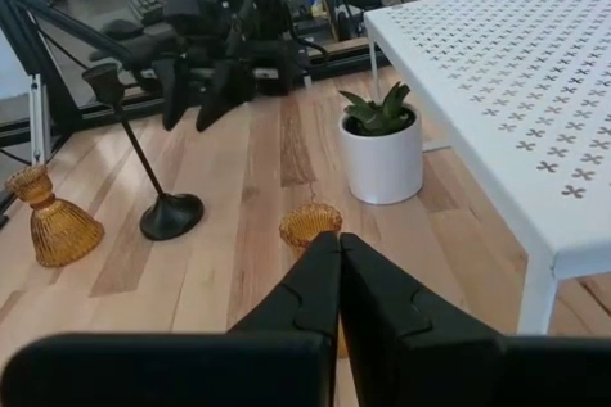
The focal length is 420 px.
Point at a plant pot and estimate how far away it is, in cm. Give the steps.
Position in the image: (382, 157)
Edge pixels: (345, 162), (421, 151)
Size in pixels = sqrt((421 - 345)^2 + (162 - 151)^2) = 77 px
True size: about 6.9 cm
Distance from the camera = focal length * true size / size in pixels = 420 * 6.9 / 77 = 37.6 cm
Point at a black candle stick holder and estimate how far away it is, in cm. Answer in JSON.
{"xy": [174, 215], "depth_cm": 42.1}
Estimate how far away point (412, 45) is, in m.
0.288
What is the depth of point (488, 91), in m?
0.211
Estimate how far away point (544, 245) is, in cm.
12.6
